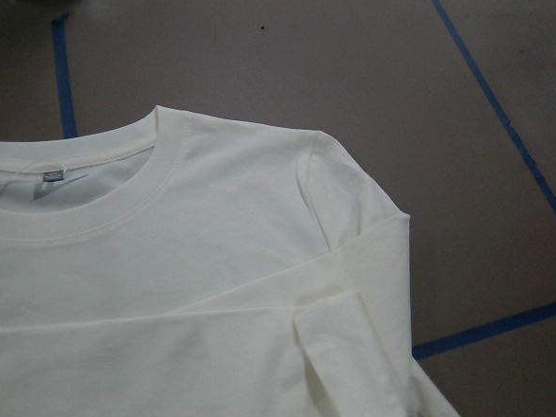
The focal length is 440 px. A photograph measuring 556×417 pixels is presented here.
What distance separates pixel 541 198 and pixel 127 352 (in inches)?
14.68

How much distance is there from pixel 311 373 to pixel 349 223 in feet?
0.397

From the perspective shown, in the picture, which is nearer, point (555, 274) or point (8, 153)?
point (8, 153)

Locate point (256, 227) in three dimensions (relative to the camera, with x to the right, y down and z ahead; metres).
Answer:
(-0.017, 0.015, 0.339)

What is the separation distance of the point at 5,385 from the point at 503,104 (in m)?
0.484

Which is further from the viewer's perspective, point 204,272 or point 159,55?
point 159,55

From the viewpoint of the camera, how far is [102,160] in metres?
0.337

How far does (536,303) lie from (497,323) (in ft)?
0.139

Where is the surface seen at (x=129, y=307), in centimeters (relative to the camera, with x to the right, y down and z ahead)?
(-9.9, 6.6, 29.2)

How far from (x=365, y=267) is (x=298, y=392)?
0.099 metres

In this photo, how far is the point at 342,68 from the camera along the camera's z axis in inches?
16.94

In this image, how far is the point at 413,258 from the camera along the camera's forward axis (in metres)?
0.356

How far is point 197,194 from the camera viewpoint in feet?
1.117

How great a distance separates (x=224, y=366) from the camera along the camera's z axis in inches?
11.31

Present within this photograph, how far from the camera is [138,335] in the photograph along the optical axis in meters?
0.283

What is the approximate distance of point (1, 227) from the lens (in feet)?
0.976

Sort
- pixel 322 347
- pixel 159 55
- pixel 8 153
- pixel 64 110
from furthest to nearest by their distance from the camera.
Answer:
pixel 159 55
pixel 64 110
pixel 8 153
pixel 322 347

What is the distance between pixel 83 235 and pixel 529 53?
1.639 ft

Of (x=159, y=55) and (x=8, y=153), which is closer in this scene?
(x=8, y=153)

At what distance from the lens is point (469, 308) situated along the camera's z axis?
34.3cm

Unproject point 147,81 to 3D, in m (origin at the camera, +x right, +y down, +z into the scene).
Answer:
(-0.113, -0.109, 0.378)

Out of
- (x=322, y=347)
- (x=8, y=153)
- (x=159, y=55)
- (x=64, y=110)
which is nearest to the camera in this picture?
(x=322, y=347)

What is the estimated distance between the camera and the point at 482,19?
0.508m
